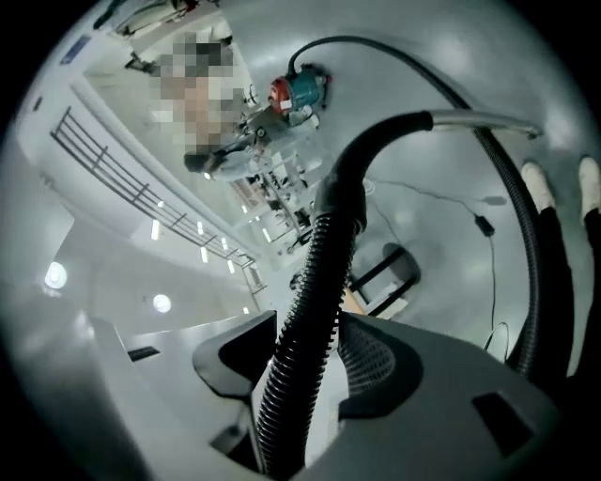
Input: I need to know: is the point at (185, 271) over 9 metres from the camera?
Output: no
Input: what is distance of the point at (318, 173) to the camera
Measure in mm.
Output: ~2012 millimetres
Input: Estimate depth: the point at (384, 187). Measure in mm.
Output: ~1055 millimetres
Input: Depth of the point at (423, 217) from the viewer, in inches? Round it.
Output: ~34 inches
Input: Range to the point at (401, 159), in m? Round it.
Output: ~0.75 metres
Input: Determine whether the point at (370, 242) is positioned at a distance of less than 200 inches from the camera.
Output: yes
